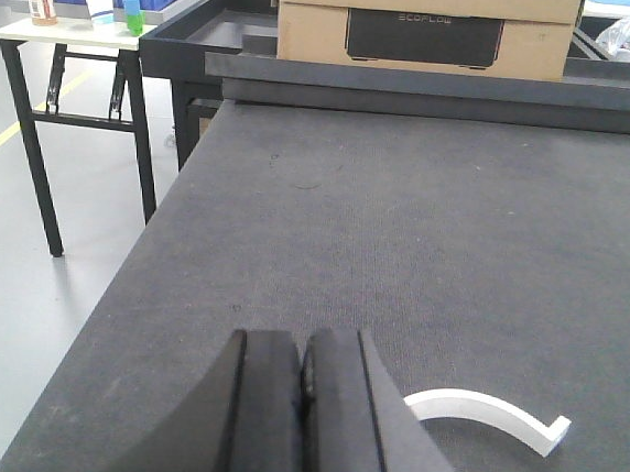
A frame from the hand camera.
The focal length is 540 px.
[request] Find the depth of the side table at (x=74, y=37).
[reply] About 130.9 cm
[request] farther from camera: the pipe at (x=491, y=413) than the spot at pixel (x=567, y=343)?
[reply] Nope
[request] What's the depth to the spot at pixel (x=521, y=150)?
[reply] About 83.8 cm
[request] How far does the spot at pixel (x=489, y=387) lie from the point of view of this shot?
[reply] About 45.9 cm
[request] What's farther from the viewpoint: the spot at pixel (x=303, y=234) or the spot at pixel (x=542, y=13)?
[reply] The spot at pixel (x=542, y=13)
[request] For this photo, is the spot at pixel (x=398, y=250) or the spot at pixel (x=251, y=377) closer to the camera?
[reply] The spot at pixel (x=251, y=377)
